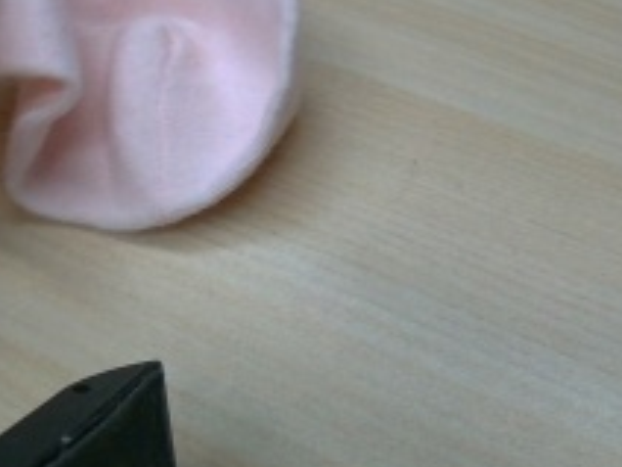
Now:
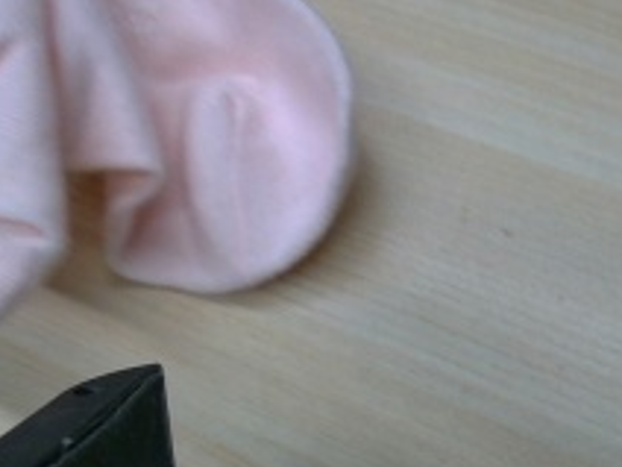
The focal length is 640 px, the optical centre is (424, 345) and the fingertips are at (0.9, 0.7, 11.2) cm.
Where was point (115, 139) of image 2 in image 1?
[27, 42]
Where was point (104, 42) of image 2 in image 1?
out of view
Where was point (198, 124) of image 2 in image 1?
[127, 51]
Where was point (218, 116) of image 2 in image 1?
[151, 45]
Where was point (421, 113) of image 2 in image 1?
[370, 69]
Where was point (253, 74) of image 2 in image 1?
[197, 21]
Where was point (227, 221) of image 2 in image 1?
[150, 150]
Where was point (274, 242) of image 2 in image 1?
[201, 175]
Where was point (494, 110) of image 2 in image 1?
[447, 71]
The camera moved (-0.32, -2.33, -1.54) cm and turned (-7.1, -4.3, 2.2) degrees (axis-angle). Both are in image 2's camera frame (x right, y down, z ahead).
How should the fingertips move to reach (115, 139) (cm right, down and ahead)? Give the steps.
Match in image 1: (27, 42)
Lens distortion: small
Without the rotation = (27, 42) rotated by (7.1, 4.3, -2.2) degrees = (54, -30)
Shift in y = -30 − 139 = -169 px
Pixels from centre = -30 − 345 = -375 px
Depth = (focal length × move down − pixels from centre × move ahead) ÷ shift = (640 × (-2.33) − (-375) × (-1.54)) ÷ (-169) = (-1491.2 − 577.5) ÷ (-169) = -2068.7 ÷ (-169) = 12.2 cm
Right of the camera = (x − centre x) × depth ÷ focal length = (115 − 424) × 12.2 ÷ 640 = -5.9 cm
Down from the camera = (y − centre y) × depth ÷ focal length = (139 − 345) × 12.2 ÷ 640 = -3.9 cm
From the fingertips = (right, down, depth) − fingertips = (-5.9, -3.9, 12.2) − (0.9, 0.7, 11.2) = (-6.8, -4.6, 1.0) cm
Would closing now pinch that exact spot? no
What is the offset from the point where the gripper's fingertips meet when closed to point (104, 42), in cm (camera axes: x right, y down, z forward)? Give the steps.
Match in image 1: out of view, so can't triangulate
Depth by eye ≈ 12.2 cm
Right of the camera = (x − centre x) × depth ÷ focal length = (104 − 424) × 12.2 ÷ 640 = -6.1 cm
Down from the camera = (y − centre y) × depth ÷ focal length = (42 − 345) × 12.2 ÷ 640 = -5.8 cm
From the fingertips = (right, down, depth) − fingertips = (-6.1, -5.8, 12.2) − (0.9, 0.7, 11.2) = (-7.0, -6.5, 1.0) cm
Would closing now pinch that exact spot? no
